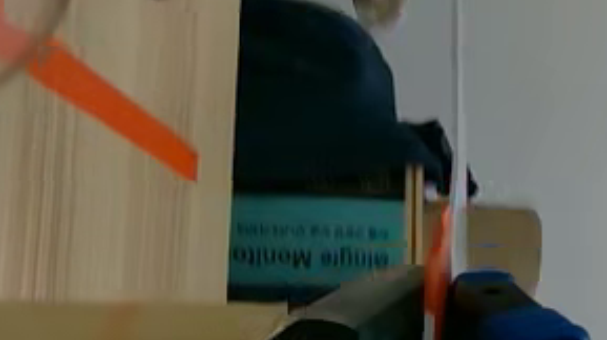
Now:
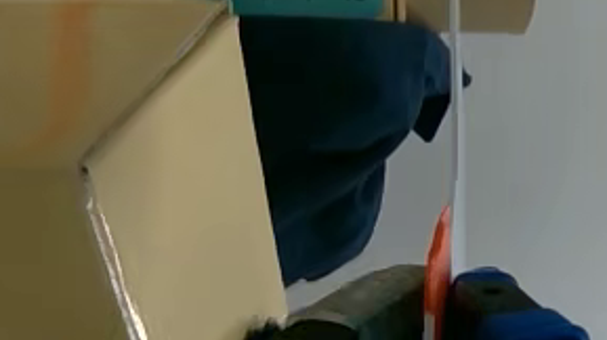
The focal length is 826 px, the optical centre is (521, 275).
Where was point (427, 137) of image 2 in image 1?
out of view
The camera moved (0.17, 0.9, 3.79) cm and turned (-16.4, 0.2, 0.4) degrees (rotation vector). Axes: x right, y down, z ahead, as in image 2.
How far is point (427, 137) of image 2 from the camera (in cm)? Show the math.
Match in image 1: out of view, so can't triangulate
Depth by eye ≈ 74.3 cm
